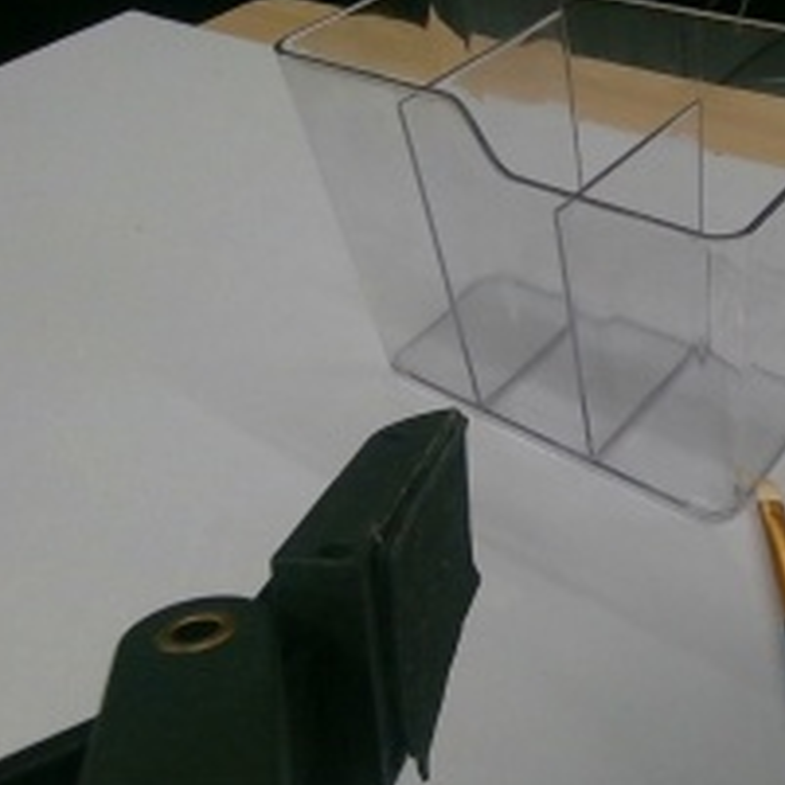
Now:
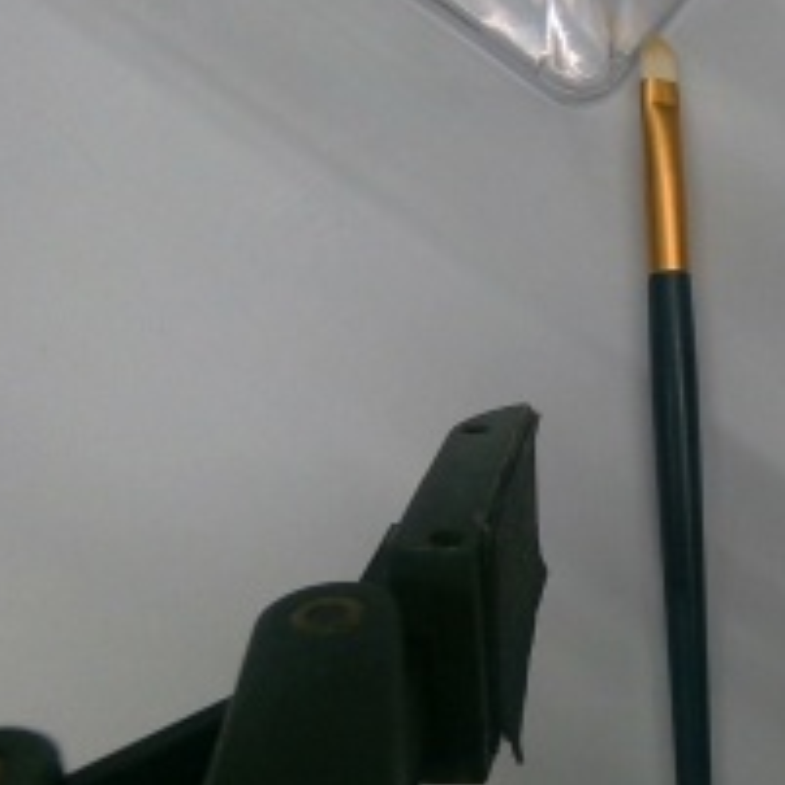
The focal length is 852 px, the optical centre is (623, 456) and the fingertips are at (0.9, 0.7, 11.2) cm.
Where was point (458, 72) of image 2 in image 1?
[631, 514]
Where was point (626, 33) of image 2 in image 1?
[744, 479]
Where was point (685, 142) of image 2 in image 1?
out of view
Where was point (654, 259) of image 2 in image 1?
out of view
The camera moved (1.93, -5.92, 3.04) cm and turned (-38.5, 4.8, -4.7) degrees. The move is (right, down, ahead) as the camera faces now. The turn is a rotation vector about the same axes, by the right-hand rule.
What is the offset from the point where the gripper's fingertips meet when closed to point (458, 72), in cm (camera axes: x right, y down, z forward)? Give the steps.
In image 1: (631, 514)
Lens distortion: small
Corrected for the turn = (631, 514) rotated by (38.5, -4.8, 4.7) degrees = (573, -135)
Shift in y = -135 - 72 = -207 px
Pixels from centre = -135 - 456 = -591 px
Depth = (focal length * move down - pixels from centre * move ahead) / shift = (852 * (-5.92) - (-591) * 3.04) / (-207) = (-5043.84 - (-1796.64)) / (-207) = -3247.2 / (-207) = 15.7 cm
Right of the camera = (x - centre x) * depth / focal length = (458 - 623) * 15.7 / 852 = -3.0 cm
Down from the camera = (y - centre y) * depth / focal length = (72 - 456) * 15.7 / 852 = -7.1 cm
From the fingertips = (right, down, depth) - fingertips = (-3.0, -7.1, 15.7) - (0.9, 0.7, 11.2) = (-3.9, -7.8, 4.5) cm
If I closed now, would that point be between the fingertips? no
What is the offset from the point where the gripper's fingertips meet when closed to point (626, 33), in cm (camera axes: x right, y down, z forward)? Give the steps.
In image 1: (744, 479)
Lens distortion: small
Corrected for the turn = (744, 479) rotated by (38.5, -4.8, 4.7) degrees = (715, -171)
Shift in y = -171 - 33 = -204 px
Pixels from centre = -171 - 456 = -627 px
Depth = (focal length * move down - pixels from centre * move ahead) / shift = (852 * (-5.92) - (-627) * 3.04) / (-204) = (-5043.84 - (-1906.08)) / (-204) = -3137.76 / (-204) = 15.4 cm
Right of the camera = (x - centre x) * depth / focal length = (626 - 623) * 15.4 / 852 = 0.1 cm
Down from the camera = (y - centre y) * depth / focal length = (33 - 456) * 15.4 / 852 = -7.6 cm
From the fingertips = (right, down, depth) - fingertips = (0.1, -7.6, 15.4) - (0.9, 0.7, 11.2) = (-0.8, -8.3, 4.2) cm
If I closed now, would that point be between the fingertips? no
